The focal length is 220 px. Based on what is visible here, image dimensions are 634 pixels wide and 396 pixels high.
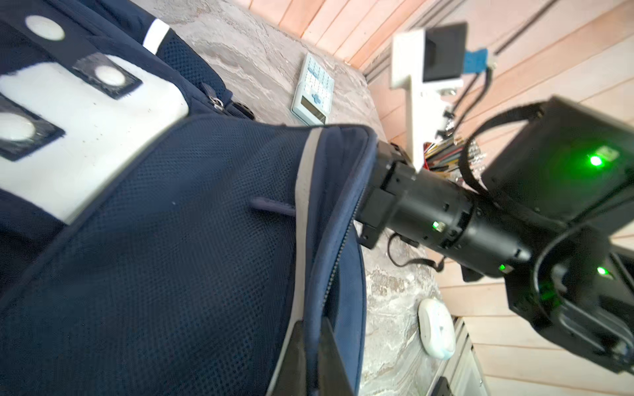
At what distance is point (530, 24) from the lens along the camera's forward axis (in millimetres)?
474

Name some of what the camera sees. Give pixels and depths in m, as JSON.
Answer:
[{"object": "pale calculator", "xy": [312, 92], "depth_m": 0.423}, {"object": "student bag", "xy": [172, 240], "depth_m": 0.123}]

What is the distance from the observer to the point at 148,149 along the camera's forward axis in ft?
0.460

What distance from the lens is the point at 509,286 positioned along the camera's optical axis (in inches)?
6.78

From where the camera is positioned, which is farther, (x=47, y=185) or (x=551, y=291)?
(x=551, y=291)

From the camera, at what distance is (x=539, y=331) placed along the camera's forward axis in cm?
15.4

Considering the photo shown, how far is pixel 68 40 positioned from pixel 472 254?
0.316 meters

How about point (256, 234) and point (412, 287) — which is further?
point (412, 287)

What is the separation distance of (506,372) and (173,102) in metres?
0.873

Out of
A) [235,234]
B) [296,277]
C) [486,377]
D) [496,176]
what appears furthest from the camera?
[486,377]

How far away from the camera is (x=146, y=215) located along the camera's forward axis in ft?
0.409

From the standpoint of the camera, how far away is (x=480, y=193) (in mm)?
174

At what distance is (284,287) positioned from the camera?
0.112m

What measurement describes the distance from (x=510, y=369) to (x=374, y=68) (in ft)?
2.791

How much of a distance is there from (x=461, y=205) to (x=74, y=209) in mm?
242

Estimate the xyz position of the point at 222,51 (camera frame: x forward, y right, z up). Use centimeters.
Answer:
(32.8, -13.1, 21.0)

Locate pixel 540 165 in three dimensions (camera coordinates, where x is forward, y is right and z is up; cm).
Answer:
(13.3, 13.7, 2.2)

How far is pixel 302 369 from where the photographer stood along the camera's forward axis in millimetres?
68
